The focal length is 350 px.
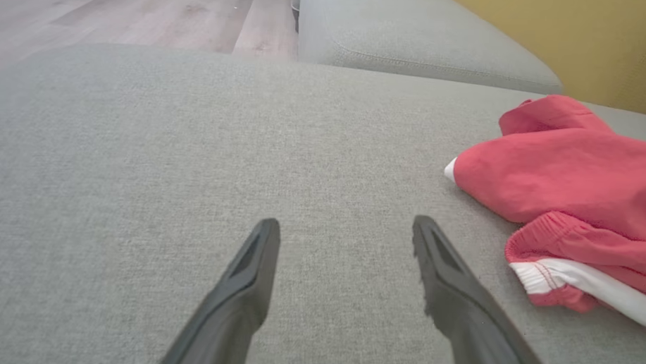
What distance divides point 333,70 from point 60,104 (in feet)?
0.923

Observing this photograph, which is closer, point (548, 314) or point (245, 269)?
point (245, 269)

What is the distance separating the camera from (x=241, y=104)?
327 millimetres

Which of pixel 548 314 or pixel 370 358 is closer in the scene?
pixel 370 358

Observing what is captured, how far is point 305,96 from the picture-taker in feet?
1.178

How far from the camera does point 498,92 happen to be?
45.9cm

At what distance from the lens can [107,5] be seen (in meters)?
1.736

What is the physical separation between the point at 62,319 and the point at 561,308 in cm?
27.8

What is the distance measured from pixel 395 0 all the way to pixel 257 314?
1.061 meters

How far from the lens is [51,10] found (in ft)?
5.154

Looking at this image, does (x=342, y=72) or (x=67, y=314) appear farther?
(x=342, y=72)

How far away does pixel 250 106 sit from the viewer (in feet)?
1.074

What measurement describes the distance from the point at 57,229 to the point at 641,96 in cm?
96.9

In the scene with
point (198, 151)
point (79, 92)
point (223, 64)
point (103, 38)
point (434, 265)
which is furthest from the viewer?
point (103, 38)

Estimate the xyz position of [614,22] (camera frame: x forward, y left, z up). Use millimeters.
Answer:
(690, -622, 343)

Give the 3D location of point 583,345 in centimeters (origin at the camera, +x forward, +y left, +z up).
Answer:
(18.7, -15.5, -9.7)

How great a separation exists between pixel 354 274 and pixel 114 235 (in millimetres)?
140

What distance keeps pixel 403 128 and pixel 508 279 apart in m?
0.170

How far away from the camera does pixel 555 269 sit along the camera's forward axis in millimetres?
191

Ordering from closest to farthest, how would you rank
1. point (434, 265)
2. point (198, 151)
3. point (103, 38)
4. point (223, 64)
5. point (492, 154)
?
1. point (434, 265)
2. point (492, 154)
3. point (198, 151)
4. point (223, 64)
5. point (103, 38)

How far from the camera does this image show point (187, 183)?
238 mm

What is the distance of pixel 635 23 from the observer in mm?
644

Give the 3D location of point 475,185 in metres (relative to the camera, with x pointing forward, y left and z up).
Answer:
(0.246, -0.112, -0.002)
